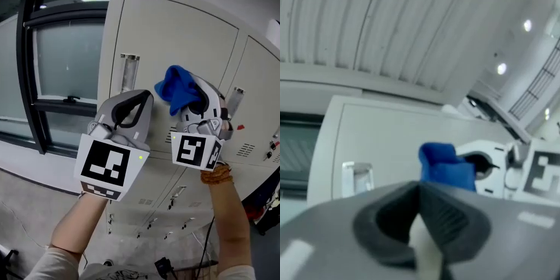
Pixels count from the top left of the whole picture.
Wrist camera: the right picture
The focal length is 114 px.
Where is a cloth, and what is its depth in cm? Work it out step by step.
Pixel: (444, 167)
Endpoints: (419, 159), (475, 170)
Apparent size = sqrt((475 - 419)^2 + (170 - 159)^2) = 57 px
Actual size ≈ 7.8 cm
Distance = focal length * actual size / apparent size = 114 * 7.8 / 57 = 15.6 cm
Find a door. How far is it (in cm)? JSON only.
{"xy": [384, 140], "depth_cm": 20.8}
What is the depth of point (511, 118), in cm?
418.4
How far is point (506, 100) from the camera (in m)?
4.452
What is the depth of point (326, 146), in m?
0.149
